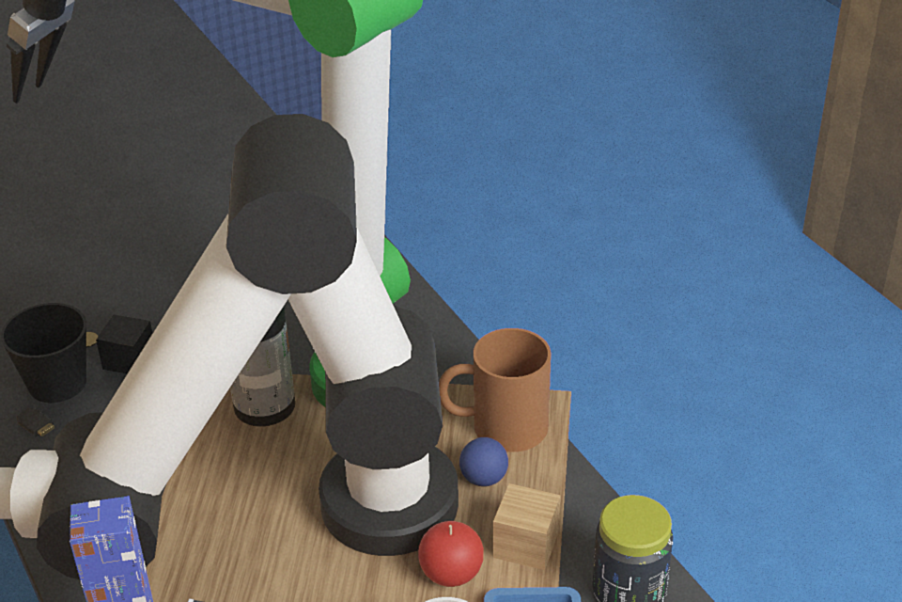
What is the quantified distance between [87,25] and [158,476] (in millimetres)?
1133

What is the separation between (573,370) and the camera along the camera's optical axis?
8.731 ft

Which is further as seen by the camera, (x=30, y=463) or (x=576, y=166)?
(x=576, y=166)

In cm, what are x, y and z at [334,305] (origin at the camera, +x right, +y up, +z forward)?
(-9.8, -0.4, 120.9)

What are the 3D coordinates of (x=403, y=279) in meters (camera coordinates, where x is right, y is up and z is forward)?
(-0.048, 0.021, 1.470)

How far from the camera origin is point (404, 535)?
135.4cm

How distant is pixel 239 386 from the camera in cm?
148.4

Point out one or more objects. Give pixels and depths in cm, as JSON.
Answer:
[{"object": "jar", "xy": [632, 551], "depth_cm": 125.7}, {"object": "ball", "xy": [484, 462], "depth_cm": 141.0}]

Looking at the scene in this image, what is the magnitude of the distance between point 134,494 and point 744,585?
4.220 ft

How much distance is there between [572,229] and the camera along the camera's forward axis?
9.830 ft

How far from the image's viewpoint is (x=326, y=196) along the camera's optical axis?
3.683ft

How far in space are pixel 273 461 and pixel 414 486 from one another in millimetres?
183

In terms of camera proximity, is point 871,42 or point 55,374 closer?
point 55,374

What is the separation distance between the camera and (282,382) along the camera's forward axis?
1490mm

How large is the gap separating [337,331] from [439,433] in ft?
0.458

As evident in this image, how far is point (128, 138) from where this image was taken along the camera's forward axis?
1.945 m

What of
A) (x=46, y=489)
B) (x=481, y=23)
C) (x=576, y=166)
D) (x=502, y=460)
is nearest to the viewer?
(x=46, y=489)

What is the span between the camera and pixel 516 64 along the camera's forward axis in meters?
3.517
